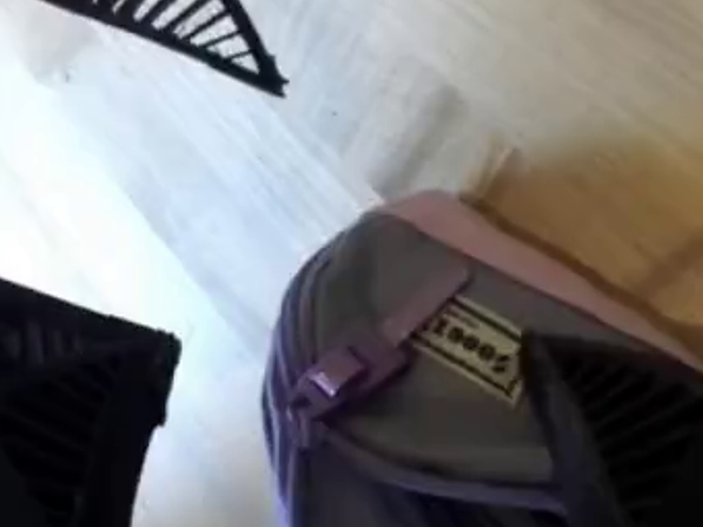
In three-dimensional space, how far apart are the bag at <416, 327> and pixel <234, 379>?

0.137 m

distance from camera to pixel <85, 224>?

0.380 m

How far from the camera would you say pixel <290, 160> is?

0.305 m

Quick one: pixel <491, 131> or pixel <234, 379>, which is farther out from the camera?

Pixel <234, 379>

